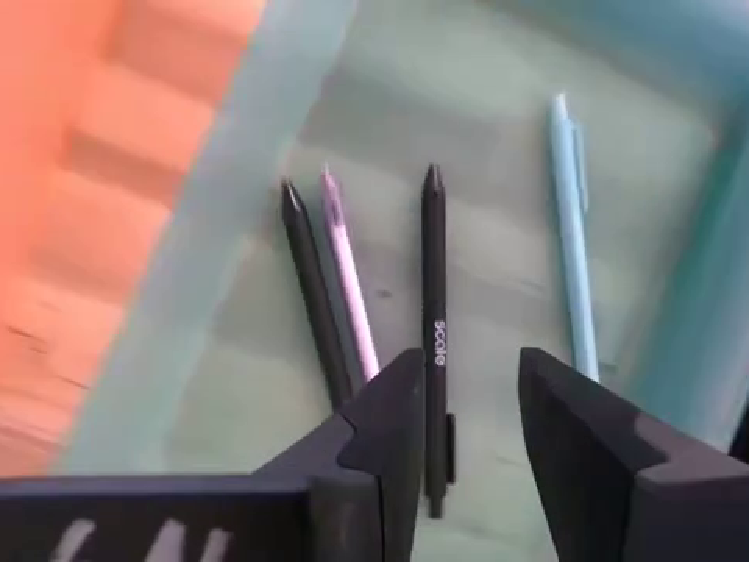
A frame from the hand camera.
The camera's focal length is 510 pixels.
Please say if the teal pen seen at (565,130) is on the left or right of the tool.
right

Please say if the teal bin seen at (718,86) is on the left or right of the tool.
right

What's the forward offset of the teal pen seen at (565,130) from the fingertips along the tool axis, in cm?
roughly 13.3 cm

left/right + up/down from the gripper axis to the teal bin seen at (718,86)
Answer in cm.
11.8 cm right, 5.9 cm up

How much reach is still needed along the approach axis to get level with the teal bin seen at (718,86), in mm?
roughly 145 mm

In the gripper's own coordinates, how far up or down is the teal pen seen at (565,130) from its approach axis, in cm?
4.0 cm up

